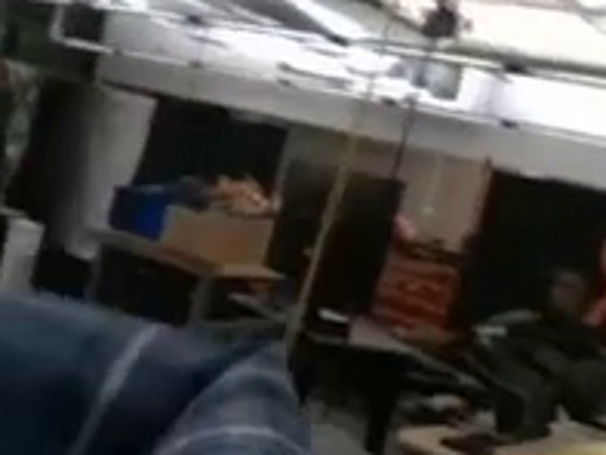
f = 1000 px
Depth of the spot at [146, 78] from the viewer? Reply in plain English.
That's 4.97 metres.
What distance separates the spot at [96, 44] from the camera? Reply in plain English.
4.97 metres or so.
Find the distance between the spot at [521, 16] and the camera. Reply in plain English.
Estimated at 5.05 metres.
